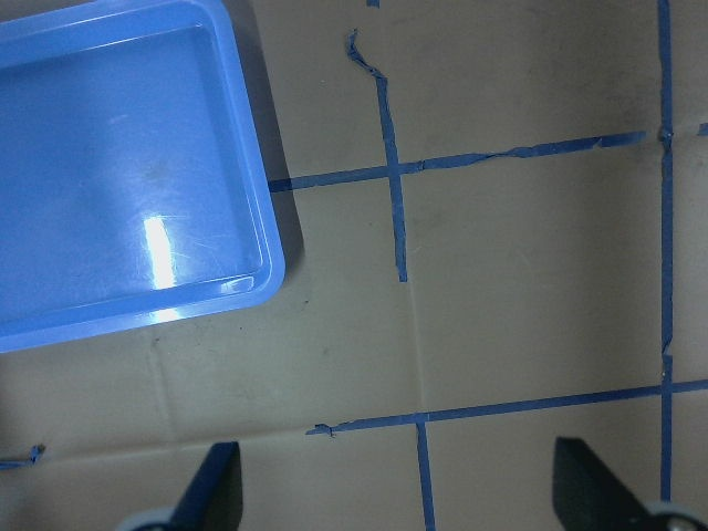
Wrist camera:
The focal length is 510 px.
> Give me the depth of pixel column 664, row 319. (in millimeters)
478
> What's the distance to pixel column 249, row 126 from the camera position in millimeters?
420
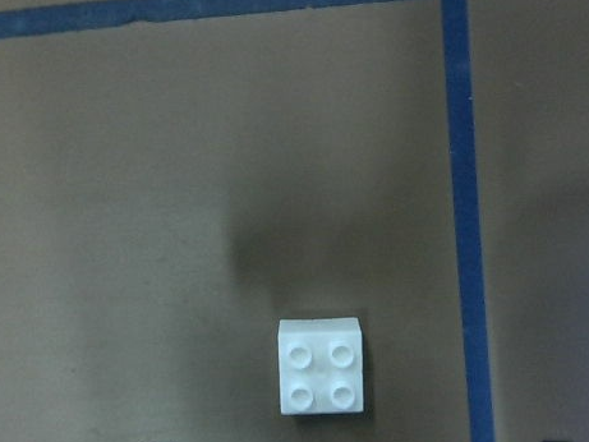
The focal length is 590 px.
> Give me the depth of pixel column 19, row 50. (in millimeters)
228
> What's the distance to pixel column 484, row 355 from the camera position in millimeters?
236
